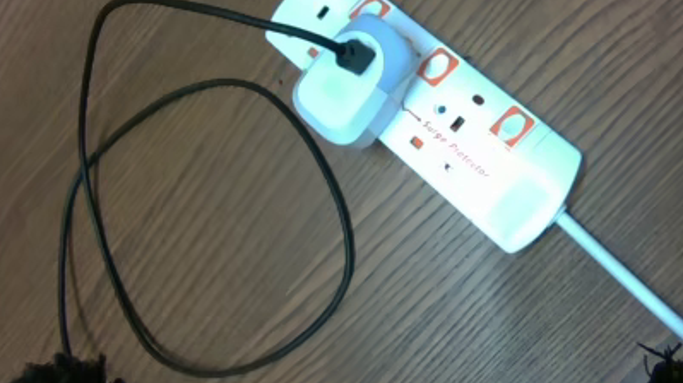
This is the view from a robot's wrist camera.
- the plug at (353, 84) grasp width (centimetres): 6.7
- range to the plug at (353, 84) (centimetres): 29.0
